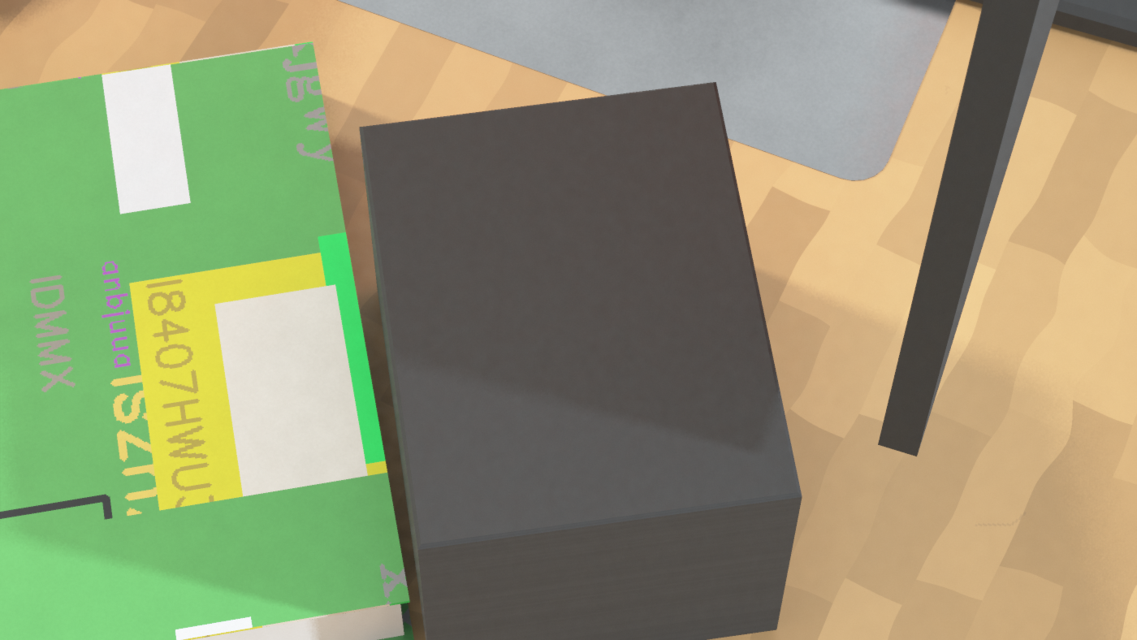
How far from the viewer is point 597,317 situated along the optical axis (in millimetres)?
601

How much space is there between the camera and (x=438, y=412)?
59.1 cm

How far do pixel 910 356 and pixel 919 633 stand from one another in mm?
133

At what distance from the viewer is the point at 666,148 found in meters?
0.620

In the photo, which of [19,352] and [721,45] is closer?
[19,352]

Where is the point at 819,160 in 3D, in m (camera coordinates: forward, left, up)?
(0.706, -0.061, 0.039)

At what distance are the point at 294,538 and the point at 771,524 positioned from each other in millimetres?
109

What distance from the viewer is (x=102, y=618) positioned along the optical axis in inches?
24.55

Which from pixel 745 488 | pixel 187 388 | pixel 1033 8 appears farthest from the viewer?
pixel 187 388

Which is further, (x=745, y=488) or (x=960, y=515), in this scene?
(x=960, y=515)

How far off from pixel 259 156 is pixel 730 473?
0.157 meters

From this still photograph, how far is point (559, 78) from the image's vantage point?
0.716 m

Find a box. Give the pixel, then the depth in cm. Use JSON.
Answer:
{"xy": [581, 371], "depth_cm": 59.5}

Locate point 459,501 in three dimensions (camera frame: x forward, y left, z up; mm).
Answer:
(582, 22, -37)

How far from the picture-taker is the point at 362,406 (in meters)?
0.647

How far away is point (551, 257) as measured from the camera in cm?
60.8

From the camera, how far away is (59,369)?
25.64 inches

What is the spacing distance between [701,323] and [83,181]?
16.2 centimetres
